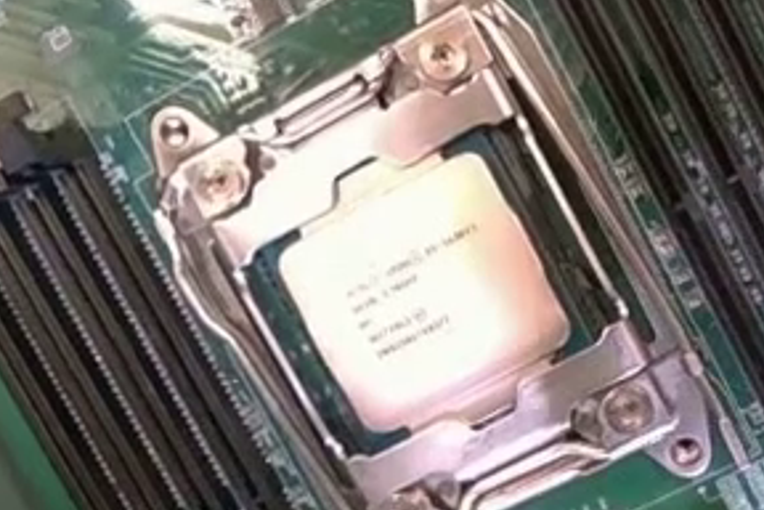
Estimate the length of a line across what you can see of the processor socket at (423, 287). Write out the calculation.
Physical span ≈ 7.6 cm
Endpoints: (252, 378), (614, 187)
Span in pixels = √((614 − 252)² + (378 − 187)²) = 409 px
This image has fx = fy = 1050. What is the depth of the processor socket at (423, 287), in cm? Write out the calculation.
Distance from the camera = focal length × physical span / span in pixels = 1050 × 7.6 / 409 = 19.5 cm
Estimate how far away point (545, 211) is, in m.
0.186
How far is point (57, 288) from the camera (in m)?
0.198
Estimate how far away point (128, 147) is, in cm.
19.5
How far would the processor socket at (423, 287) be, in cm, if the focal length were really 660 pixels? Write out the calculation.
Distance from the camera = focal length × physical span / span in pixels = 660 × 7.6 / 409 = 12.3 cm
